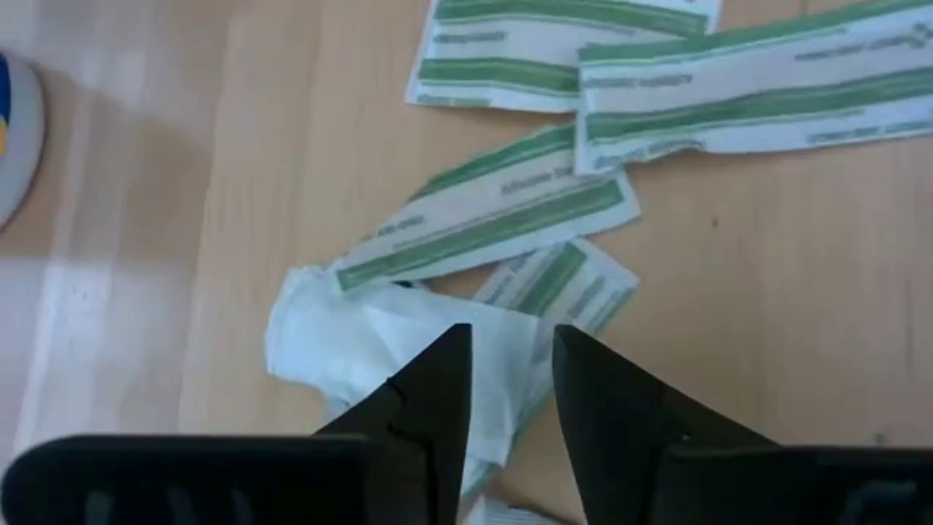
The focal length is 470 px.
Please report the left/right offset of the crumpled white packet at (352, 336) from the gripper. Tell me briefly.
My estimate is 4.6 centimeters left.
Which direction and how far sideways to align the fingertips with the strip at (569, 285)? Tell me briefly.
Best guess: 1.6 centimeters right.
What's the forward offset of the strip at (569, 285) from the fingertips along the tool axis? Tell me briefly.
2.1 centimeters in the pointing direction.
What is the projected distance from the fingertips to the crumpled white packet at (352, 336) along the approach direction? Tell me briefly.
3.1 centimeters.
